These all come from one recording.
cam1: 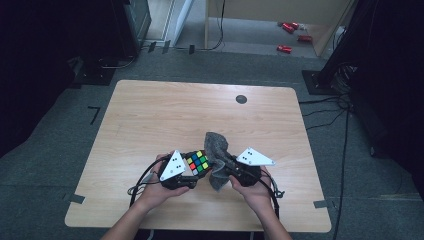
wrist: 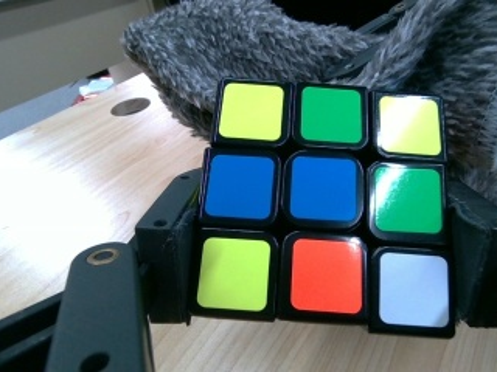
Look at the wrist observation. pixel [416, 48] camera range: 10.3 cm
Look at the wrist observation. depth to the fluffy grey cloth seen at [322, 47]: 12.4 cm
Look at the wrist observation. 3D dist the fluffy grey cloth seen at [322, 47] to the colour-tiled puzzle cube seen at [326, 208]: 7.3 cm
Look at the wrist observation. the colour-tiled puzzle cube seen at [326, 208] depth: 8.0 cm
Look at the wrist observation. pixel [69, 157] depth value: 36.0 cm
